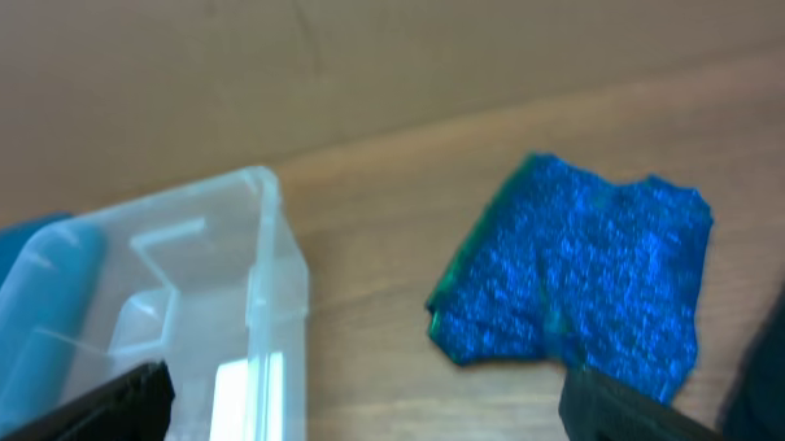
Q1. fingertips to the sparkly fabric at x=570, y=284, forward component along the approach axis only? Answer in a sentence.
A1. The approach depth from the fingertips to the sparkly fabric at x=570, y=284 is about 9.2 inches.

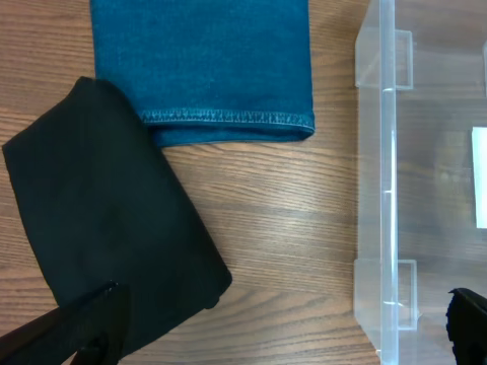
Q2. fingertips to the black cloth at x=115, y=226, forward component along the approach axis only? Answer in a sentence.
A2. The approach depth from the fingertips to the black cloth at x=115, y=226 is about 7.0 inches.

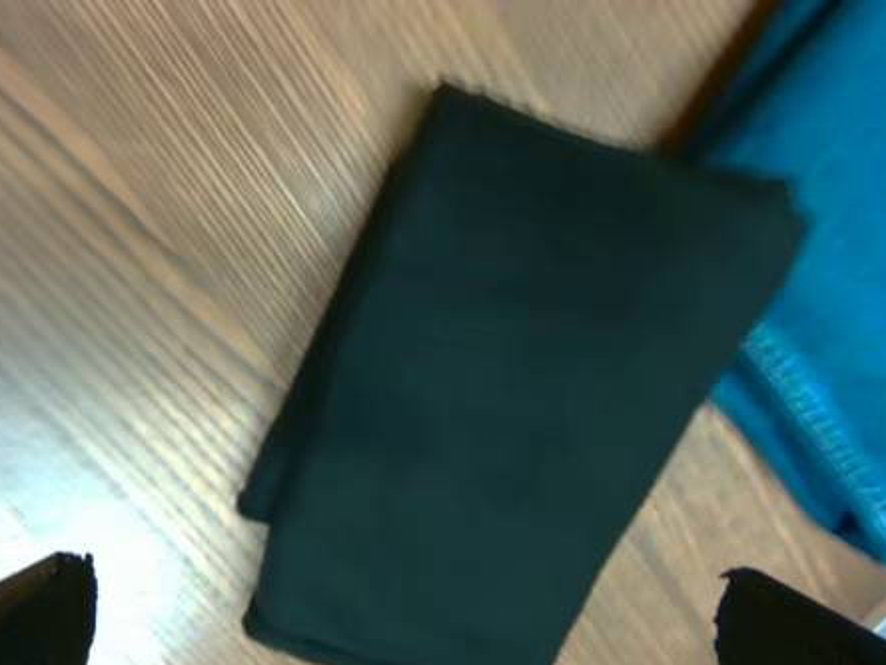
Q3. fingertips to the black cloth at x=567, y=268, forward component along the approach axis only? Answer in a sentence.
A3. The approach depth from the fingertips to the black cloth at x=567, y=268 is about 5.7 inches.

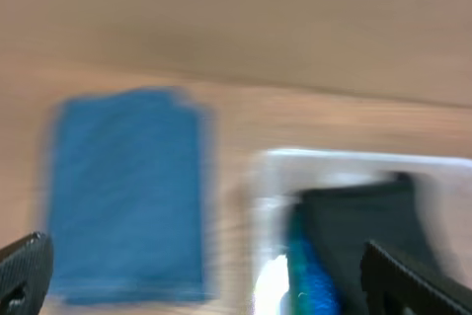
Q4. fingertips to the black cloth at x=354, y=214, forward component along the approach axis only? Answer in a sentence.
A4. The approach depth from the fingertips to the black cloth at x=354, y=214 is about 9.9 inches.

